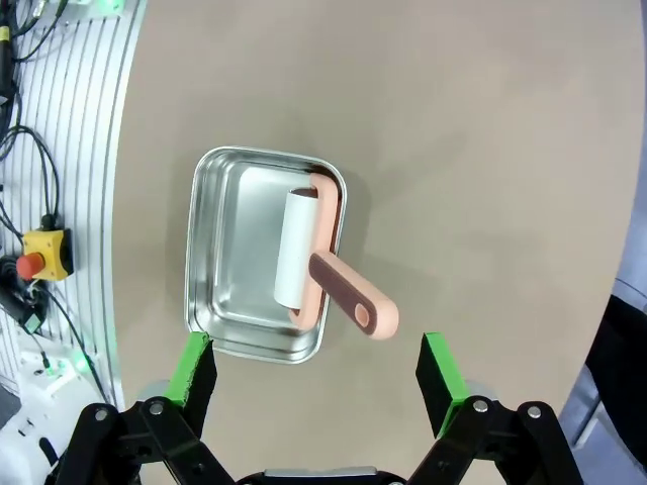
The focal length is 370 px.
How far back from the lens is pixel (103,309)?
[1] 110.5 cm
[2] 54.3 cm
-> 2
Of pixel (321,434) and pixel (641,267), which one is farther from the camera?
[1] pixel (641,267)
[2] pixel (321,434)
-> 1
Pixel (284,92) is how far from the camera?
[1] 22.2 cm
[2] 32.3 cm
-> 2
What's the length of the vector from pixel (626,160) to pixel (284,92)?
[1] 39.5 cm
[2] 79.4 cm
-> 1
Pixel (101,268): less than 100 cm from camera?
[1] Yes
[2] No
-> 1
What is the distance between the camera and pixel (180,232)?
[1] 17.5 cm
[2] 35.7 cm
-> 2
